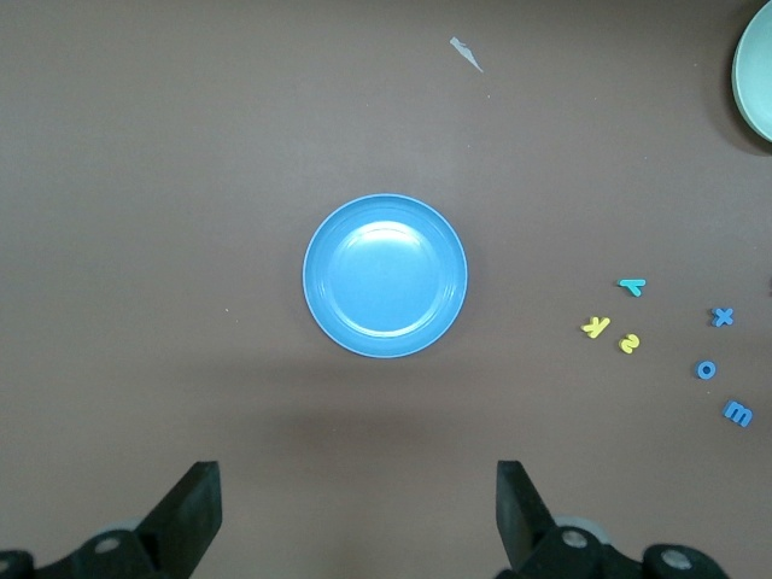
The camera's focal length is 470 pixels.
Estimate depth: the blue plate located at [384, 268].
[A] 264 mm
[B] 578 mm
B
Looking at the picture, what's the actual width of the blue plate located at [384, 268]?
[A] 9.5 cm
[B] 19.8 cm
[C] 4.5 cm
B
